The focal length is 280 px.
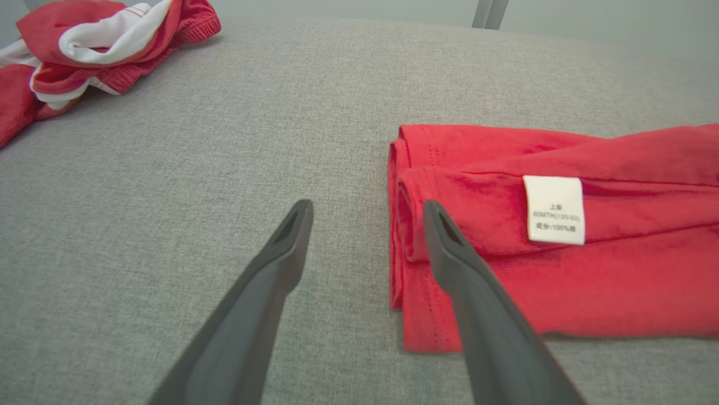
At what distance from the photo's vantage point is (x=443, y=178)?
0.128 metres

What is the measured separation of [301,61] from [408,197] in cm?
18.4

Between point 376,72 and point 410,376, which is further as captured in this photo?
point 376,72

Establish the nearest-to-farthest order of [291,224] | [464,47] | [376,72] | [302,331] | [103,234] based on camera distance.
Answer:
[291,224] < [302,331] < [103,234] < [376,72] < [464,47]

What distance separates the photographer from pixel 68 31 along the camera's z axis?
160 mm

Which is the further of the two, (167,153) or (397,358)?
(167,153)

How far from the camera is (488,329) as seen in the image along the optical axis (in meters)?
0.064

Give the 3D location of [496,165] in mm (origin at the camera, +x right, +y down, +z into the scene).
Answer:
(70, -14, 140)

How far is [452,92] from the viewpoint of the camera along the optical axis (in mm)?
215

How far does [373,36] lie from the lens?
0.287 m

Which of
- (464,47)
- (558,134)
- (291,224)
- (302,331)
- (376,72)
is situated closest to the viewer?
(291,224)

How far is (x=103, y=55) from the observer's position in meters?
0.177

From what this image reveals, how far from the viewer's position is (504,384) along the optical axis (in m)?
0.055

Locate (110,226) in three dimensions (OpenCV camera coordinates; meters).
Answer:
(-0.129, 0.017, 0.139)

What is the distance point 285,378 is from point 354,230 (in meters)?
0.069

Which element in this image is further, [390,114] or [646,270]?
[390,114]

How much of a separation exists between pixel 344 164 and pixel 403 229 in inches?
2.34

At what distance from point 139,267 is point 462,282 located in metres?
0.142

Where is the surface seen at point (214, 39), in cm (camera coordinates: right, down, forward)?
(-15.0, -16.0, 28.1)

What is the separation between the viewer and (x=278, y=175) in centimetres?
15.9

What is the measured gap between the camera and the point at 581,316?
0.112 meters

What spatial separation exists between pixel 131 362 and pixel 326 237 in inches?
3.73

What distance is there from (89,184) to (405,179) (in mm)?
181
